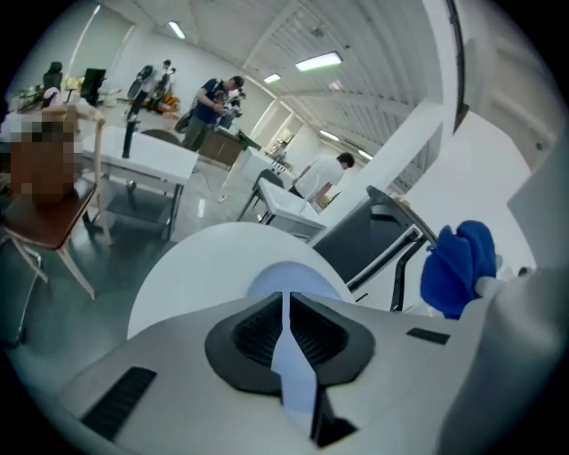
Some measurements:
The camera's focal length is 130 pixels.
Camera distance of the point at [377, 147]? ~297.8 centimetres
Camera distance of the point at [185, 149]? ~72.5 centimetres
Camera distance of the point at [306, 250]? ~41.0 centimetres
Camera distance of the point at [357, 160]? ~409.9 centimetres
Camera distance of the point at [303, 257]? ~37.4 centimetres
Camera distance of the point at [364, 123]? ~261.3 centimetres
